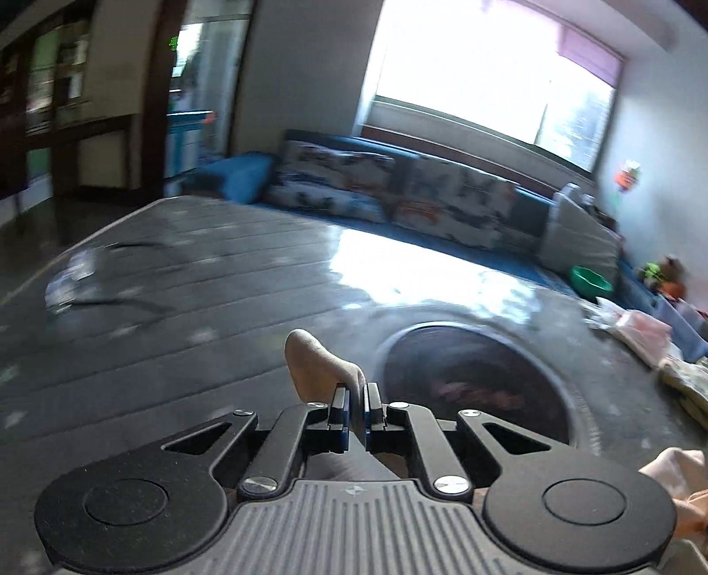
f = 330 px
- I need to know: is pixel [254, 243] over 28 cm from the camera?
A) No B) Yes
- B)
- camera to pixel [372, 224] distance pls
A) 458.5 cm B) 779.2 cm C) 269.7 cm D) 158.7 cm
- D)
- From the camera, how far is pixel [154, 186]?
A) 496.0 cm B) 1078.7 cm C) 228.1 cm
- C)
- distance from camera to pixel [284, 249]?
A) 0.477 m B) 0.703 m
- A)
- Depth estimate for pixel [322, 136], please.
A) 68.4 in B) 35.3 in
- A)
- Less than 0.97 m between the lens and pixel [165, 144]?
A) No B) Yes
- A)
